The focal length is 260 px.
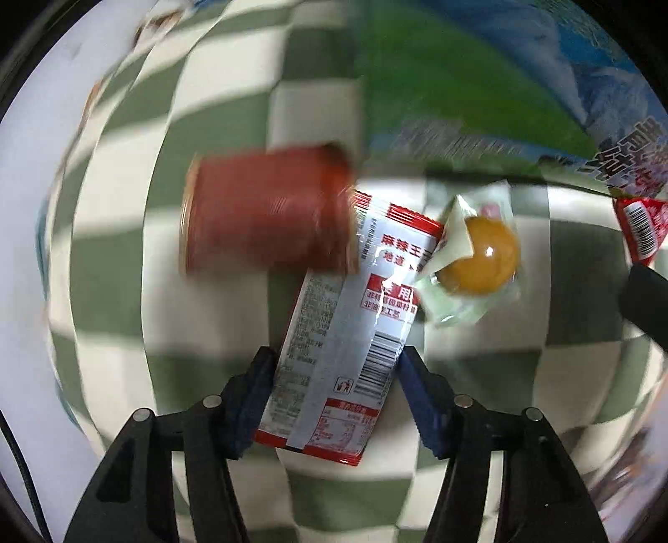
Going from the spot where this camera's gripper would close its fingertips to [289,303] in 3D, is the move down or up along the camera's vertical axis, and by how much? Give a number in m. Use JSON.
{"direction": "up", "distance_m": 0.026}

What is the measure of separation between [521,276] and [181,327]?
0.18 m

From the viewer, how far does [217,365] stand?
11.5cm

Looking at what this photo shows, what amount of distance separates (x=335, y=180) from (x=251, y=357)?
90mm

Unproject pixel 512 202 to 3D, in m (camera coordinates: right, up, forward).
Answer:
(0.093, 0.042, 0.106)

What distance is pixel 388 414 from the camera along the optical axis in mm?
116

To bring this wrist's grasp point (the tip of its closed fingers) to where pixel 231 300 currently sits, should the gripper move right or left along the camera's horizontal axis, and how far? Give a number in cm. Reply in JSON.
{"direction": "left", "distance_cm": 4.7}

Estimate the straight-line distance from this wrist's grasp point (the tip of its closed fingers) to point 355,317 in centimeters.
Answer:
3.1

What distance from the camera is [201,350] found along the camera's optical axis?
0.12m

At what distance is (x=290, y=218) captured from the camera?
4.13 inches

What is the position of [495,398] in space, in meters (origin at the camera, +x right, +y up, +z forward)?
(0.086, -0.061, 0.107)

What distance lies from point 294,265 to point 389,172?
0.06 meters

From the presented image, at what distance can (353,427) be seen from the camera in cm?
10.9

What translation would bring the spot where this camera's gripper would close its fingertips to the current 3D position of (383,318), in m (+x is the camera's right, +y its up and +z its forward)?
(0.022, 0.019, -0.022)

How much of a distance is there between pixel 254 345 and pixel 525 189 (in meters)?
0.16

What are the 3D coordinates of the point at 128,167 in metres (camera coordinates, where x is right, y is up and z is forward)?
(-0.132, 0.074, 0.113)

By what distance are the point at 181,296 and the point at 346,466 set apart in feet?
0.42

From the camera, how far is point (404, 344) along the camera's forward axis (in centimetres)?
10.9

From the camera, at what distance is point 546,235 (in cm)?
10.3

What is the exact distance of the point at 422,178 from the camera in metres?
0.11

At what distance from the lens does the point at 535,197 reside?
10.3 centimetres

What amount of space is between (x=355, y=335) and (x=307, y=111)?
0.373ft
